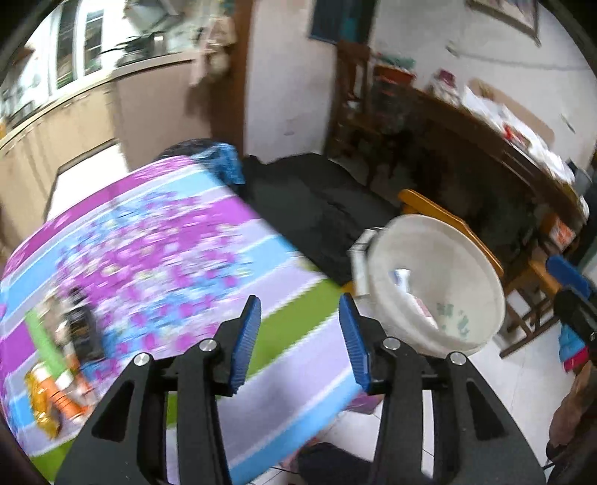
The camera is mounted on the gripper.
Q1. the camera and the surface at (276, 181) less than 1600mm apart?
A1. yes

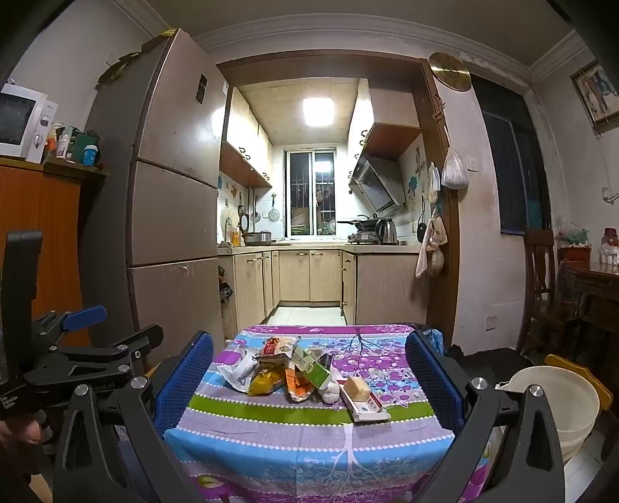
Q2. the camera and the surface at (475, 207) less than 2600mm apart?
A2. yes

